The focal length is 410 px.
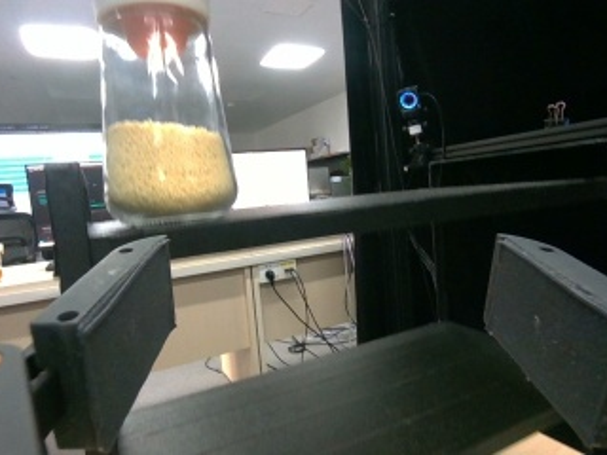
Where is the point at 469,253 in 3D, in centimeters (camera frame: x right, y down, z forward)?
(44.1, 6.8, 110.1)

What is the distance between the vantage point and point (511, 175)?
1027 millimetres

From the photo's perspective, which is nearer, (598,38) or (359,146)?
(598,38)

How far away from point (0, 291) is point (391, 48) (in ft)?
4.42

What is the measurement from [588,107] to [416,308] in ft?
2.35

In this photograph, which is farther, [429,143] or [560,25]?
[429,143]

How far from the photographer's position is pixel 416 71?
1.21 metres

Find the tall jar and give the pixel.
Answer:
[165,105]

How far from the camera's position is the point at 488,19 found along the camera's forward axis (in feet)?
3.34

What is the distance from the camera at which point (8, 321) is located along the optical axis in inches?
45.96

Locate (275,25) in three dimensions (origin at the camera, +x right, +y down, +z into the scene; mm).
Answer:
(-198, -1450, 2950)

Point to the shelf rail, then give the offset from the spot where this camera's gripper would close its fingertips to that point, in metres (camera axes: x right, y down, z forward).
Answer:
(351,215), offset (0.031, -0.018, 0.220)

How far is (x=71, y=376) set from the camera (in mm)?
65

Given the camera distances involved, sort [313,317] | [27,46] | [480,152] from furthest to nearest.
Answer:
[27,46]
[313,317]
[480,152]

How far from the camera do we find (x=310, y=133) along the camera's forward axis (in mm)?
5023

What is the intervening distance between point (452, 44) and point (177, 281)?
1072mm

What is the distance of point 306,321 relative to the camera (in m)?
1.55

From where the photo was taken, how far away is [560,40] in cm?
89.2

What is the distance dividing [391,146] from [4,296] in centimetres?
119.7
